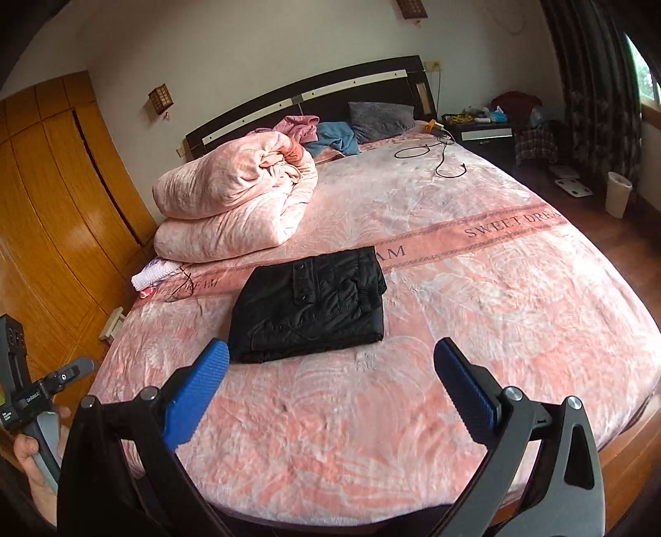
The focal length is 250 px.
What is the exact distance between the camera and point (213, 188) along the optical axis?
28.55 inches

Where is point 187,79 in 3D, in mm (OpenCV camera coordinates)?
(-1192, -1580, 1374)

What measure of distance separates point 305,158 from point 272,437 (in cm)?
101.7

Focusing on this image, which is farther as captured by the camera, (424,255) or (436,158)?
(436,158)

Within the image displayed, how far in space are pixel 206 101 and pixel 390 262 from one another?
2006 millimetres

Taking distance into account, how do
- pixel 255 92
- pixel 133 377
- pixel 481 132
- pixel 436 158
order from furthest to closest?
1. pixel 255 92
2. pixel 481 132
3. pixel 436 158
4. pixel 133 377

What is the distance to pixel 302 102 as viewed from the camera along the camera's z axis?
5.044ft

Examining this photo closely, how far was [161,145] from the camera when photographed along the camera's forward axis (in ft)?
5.60

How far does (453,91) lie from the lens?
4.750 feet

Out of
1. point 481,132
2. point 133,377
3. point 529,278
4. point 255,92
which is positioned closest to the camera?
point 529,278

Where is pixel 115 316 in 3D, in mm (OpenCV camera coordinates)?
(-1596, 335, 1341)

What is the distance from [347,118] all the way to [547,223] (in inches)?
59.91

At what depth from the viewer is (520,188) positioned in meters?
0.69

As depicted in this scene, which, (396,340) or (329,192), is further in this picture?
(329,192)

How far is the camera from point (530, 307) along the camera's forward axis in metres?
0.37

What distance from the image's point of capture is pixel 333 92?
1493 millimetres

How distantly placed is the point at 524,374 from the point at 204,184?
0.97 meters

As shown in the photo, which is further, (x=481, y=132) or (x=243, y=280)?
(x=481, y=132)

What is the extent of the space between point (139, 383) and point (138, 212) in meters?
2.18

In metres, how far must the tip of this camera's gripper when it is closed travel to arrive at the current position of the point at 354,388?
0.31

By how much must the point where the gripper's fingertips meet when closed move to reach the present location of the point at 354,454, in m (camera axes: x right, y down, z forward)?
(0.032, 0.233, 0.172)

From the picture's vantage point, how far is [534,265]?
43.3cm

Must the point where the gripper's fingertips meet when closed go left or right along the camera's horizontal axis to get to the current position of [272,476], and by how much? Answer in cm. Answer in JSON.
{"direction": "left", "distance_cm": 9.6}

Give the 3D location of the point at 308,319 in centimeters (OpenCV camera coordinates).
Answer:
(-4.2, 8.6, 44.8)

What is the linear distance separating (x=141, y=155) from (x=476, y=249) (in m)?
2.72

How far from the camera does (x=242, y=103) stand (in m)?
1.56

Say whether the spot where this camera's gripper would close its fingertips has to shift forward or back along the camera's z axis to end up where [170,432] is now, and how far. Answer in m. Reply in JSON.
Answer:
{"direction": "back", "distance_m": 0.071}
